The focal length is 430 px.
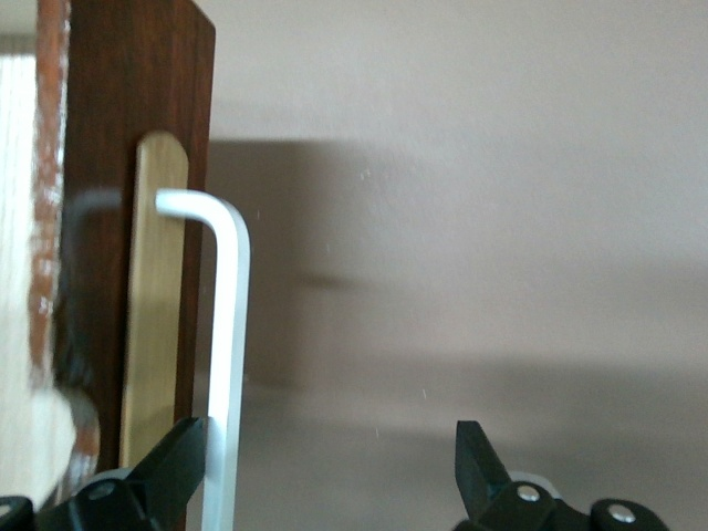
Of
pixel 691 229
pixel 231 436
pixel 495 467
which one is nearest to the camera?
pixel 495 467

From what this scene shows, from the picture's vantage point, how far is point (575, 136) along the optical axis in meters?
0.26

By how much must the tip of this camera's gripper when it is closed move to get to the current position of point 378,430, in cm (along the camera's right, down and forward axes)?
(2.5, 4.6, 12.5)

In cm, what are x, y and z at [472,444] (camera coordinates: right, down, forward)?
(3.5, 5.3, 13.0)

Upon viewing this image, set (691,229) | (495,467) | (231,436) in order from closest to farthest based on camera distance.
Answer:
(495,467) → (231,436) → (691,229)

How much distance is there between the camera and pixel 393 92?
0.927 feet

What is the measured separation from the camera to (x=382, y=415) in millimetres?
289

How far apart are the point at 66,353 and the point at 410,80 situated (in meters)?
0.25

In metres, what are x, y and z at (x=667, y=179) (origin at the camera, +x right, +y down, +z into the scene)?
(0.185, -0.054, 0.254)

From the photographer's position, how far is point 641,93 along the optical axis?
10.05 inches

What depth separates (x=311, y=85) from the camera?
0.960 ft

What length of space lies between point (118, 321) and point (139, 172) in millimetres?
51

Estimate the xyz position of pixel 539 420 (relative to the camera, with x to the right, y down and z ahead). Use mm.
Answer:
(115, 96, 270)

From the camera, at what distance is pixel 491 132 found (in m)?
0.27

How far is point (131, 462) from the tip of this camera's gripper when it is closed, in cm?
7.0

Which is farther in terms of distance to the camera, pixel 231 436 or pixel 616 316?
pixel 616 316

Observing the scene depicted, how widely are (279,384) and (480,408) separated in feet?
0.45

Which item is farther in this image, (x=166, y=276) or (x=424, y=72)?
(x=424, y=72)

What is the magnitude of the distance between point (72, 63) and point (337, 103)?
0.19 m

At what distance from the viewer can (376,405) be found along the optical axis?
290mm

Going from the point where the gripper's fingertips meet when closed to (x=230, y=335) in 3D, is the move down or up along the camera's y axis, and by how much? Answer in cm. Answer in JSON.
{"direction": "up", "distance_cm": 4.0}

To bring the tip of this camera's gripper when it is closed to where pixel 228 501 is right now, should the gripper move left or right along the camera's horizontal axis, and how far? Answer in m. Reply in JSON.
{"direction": "left", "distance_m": 0.036}

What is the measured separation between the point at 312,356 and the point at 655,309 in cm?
21.8

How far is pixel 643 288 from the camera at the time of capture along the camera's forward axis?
0.26 meters

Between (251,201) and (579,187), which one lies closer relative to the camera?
(579,187)

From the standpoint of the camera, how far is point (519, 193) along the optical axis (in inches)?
10.61
